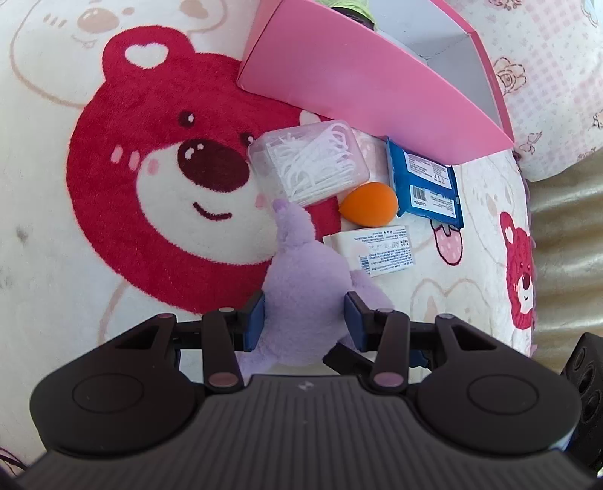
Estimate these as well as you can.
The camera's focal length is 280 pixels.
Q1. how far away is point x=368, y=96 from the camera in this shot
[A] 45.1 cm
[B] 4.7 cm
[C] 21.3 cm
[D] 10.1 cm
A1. [C]

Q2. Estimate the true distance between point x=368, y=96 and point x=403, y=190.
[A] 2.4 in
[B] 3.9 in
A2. [B]

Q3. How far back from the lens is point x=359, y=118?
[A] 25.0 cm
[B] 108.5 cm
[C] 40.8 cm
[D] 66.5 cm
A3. [A]

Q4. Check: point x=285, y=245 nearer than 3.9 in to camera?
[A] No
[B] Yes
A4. [A]

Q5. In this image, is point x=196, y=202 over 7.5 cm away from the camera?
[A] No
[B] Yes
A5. [B]

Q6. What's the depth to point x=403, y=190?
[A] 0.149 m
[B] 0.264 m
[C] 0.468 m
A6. [B]

